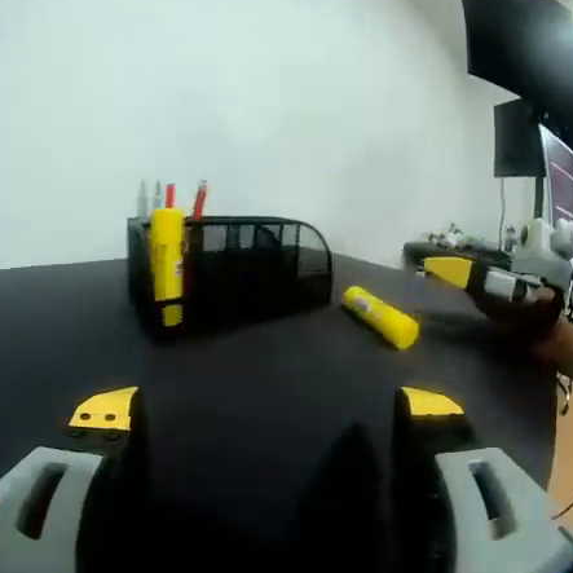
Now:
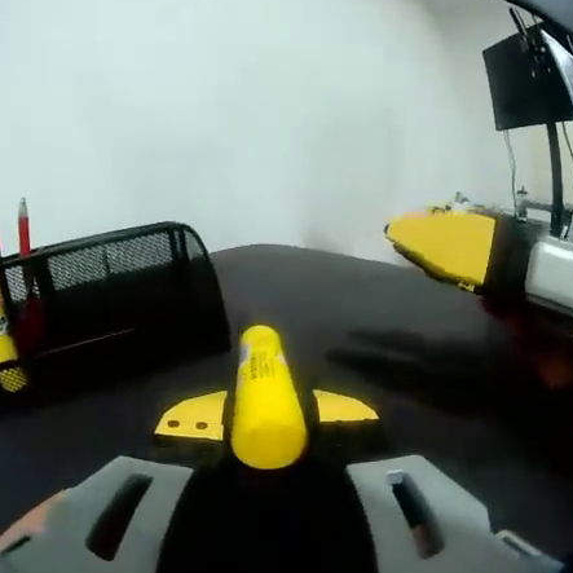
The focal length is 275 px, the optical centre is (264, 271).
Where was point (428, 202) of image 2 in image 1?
[429, 228]
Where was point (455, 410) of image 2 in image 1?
[463, 333]
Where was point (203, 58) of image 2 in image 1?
[276, 78]
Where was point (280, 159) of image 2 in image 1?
[322, 175]
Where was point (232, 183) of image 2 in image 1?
[284, 188]
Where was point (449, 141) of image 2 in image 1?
[454, 175]
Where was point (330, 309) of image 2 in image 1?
[380, 288]
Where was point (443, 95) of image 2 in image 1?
[455, 133]
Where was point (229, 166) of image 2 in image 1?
[285, 174]
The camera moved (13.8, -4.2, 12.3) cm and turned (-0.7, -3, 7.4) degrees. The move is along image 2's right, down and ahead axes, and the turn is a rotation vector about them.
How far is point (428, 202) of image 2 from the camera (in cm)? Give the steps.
Match in image 1: (429, 228)
Lens distortion: too large to triangulate
Depth: about 108.0 cm
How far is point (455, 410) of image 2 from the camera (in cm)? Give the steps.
Match in image 1: (463, 333)
Lens distortion: too large to triangulate
Depth: about 11.3 cm
